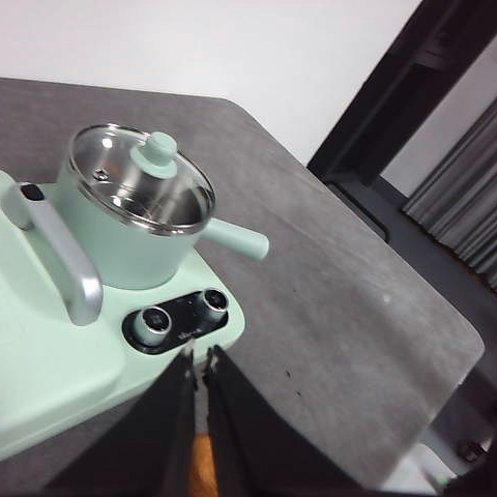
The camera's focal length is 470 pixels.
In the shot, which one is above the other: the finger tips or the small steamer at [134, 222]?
In the shot, the small steamer at [134, 222] is above the finger tips.
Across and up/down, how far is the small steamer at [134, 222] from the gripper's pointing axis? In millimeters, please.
It's 60 mm to the left and 51 mm down.
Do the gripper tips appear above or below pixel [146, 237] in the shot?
In the shot, the gripper tips are below pixel [146, 237].
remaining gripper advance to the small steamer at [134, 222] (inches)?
Still 11.4 in.
